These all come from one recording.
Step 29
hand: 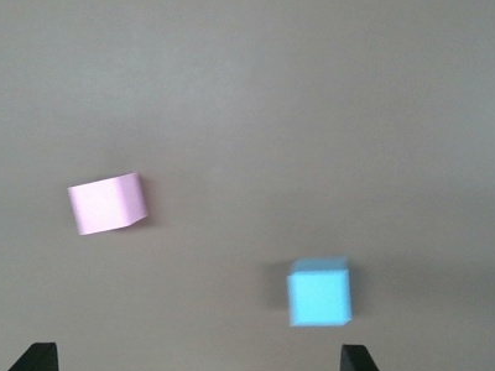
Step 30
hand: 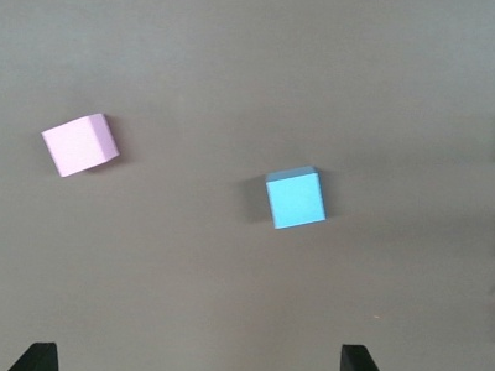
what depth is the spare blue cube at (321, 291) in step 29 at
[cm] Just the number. 53.7
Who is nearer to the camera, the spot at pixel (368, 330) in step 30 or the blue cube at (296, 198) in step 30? blue cube at (296, 198) in step 30
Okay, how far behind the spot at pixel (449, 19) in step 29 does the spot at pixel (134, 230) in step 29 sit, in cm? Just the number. 8.7
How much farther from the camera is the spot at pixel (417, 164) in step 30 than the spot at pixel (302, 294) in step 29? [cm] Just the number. 9.9
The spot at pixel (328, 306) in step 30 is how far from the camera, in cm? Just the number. 68.1
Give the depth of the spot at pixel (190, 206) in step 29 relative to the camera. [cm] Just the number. 61.3
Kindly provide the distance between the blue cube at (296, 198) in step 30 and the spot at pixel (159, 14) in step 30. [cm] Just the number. 28.9
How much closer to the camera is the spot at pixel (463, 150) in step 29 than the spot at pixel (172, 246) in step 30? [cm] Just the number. 11.1
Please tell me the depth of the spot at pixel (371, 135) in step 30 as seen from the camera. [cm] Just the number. 63.2
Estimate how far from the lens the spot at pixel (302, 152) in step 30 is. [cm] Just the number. 63.7
